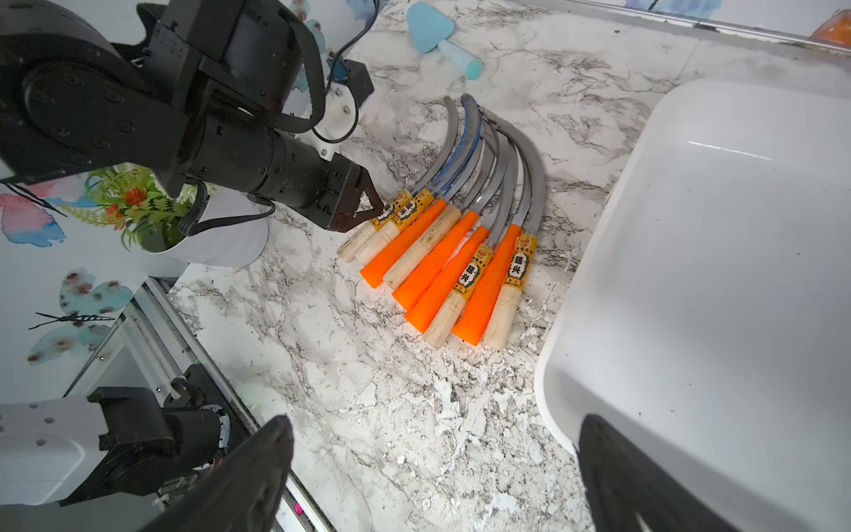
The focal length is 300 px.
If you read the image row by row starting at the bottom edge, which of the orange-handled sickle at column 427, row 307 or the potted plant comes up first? the orange-handled sickle
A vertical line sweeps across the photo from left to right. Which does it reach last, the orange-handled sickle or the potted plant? the orange-handled sickle
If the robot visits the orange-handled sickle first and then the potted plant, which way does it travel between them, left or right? left
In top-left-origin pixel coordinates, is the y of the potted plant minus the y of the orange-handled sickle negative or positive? negative
